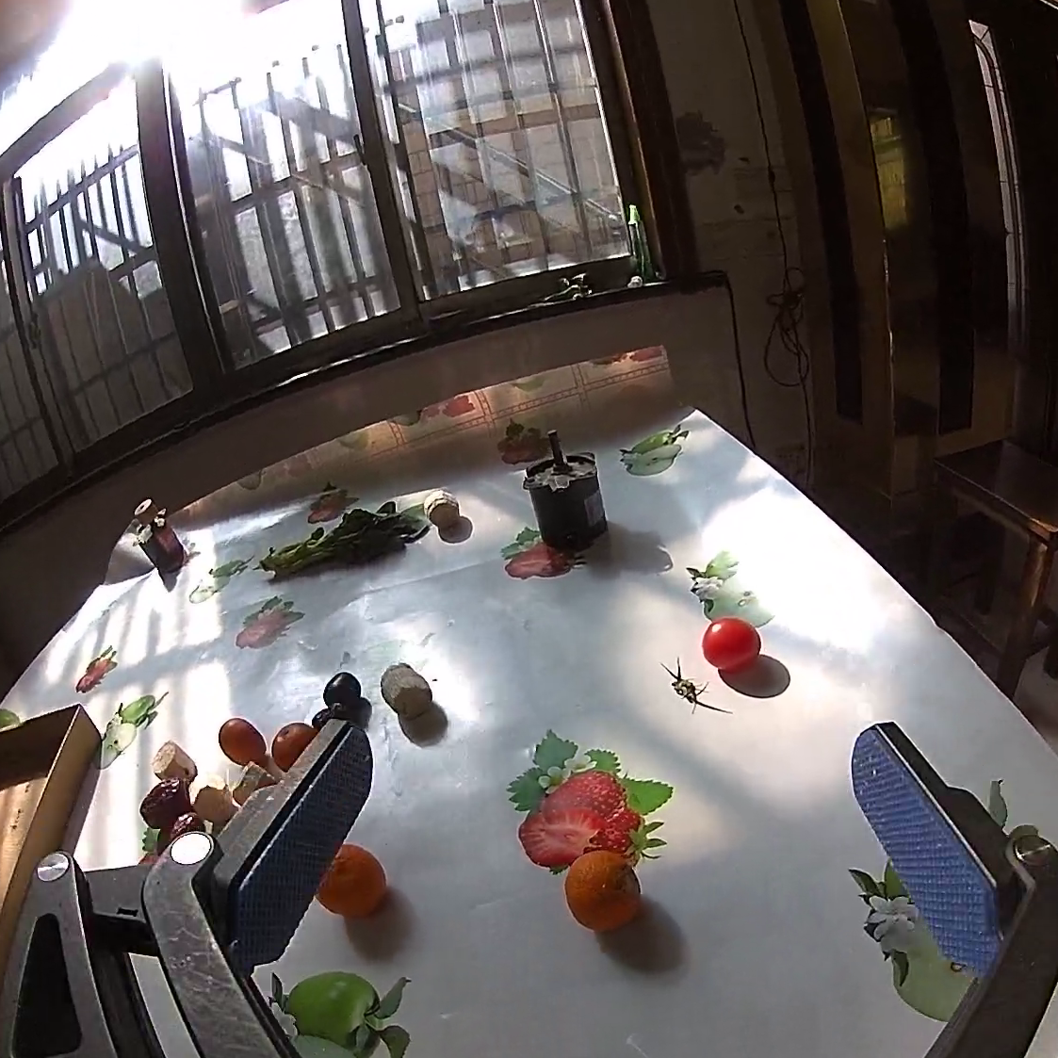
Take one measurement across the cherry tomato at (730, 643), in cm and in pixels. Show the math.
Physical size ≈ 3.1 cm
Opposite edges: (703, 653), (758, 635)
Size in the image = √((758 - 703)² + (653 - 635)²) = 58 px
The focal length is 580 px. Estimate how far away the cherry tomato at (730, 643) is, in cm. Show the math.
Distance from the camera = focal length × physical size / size in the image = 580 × 3.1 / 58 = 31.0 cm
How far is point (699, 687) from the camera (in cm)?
31.1
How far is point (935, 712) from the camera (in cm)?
22.6
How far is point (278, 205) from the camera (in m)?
1.097
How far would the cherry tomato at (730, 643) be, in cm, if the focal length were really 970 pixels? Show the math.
Distance from the camera = focal length × physical size / size in the image = 970 × 3.1 / 58 = 51.8 cm
